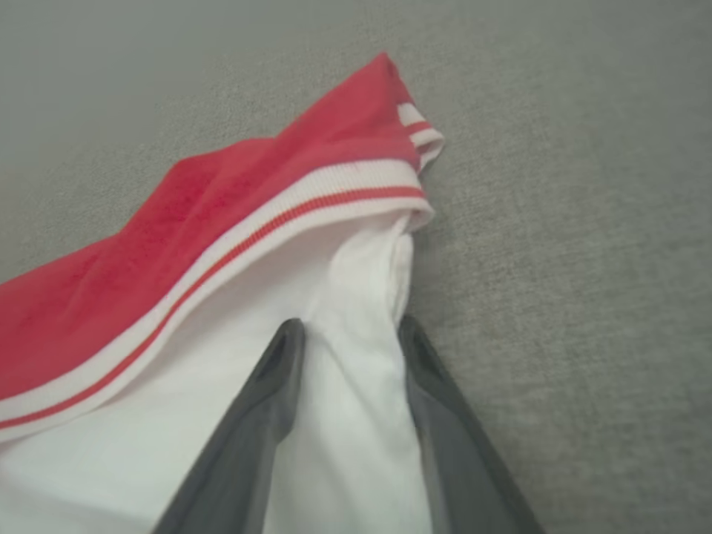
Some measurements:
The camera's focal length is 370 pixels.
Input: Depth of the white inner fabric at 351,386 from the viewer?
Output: 0.090m from the camera.
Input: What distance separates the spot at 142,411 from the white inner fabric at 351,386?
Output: It comes to 0.072m.
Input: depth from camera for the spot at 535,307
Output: 0.085m from the camera.
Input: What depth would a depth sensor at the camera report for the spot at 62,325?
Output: Around 0.143m.
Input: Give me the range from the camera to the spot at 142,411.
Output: Maybe 0.110m.
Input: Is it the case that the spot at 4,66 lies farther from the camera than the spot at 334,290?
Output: Yes.
